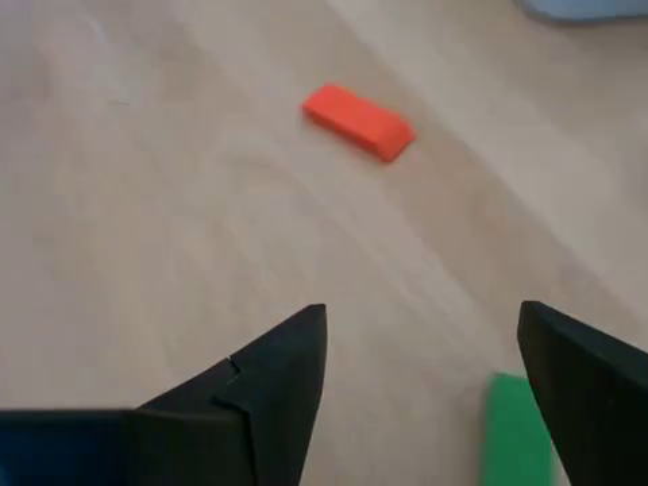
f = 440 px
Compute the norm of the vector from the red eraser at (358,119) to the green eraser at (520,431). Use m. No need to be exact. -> My estimate is 0.13 m.
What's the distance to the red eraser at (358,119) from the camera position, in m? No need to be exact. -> Somewhere near 0.19 m.
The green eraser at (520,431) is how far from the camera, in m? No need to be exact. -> Roughly 0.13 m from the viewpoint.
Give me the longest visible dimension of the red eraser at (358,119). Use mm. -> Somewhere around 48 mm.
